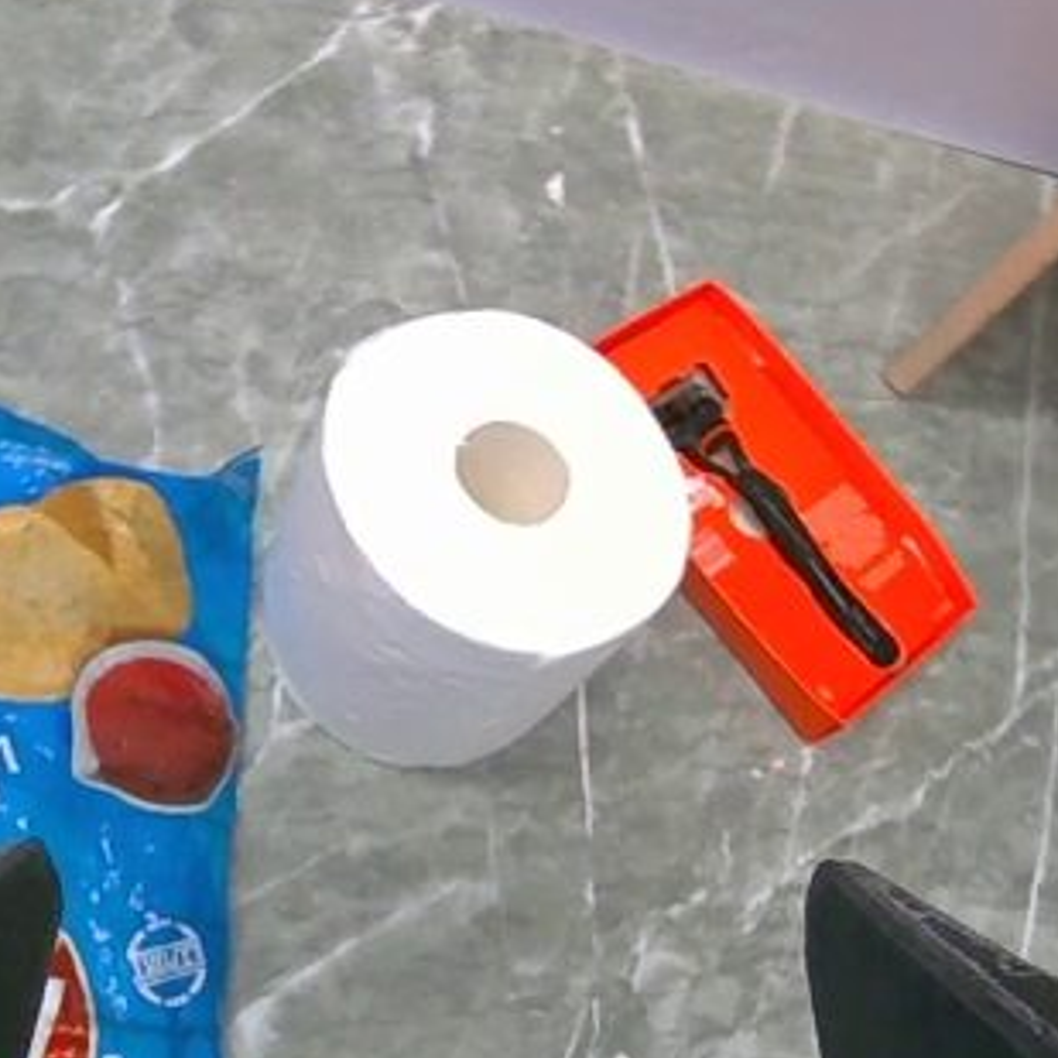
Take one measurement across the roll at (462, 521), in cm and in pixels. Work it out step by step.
True size ≈ 14.1 cm
Edge pixels: (289, 686), (619, 372)
Size in pixels = √((619 − 289)² + (686 − 372)²) = 456 px
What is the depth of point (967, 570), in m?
0.563
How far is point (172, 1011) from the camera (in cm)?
37.2
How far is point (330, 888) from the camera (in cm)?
42.6
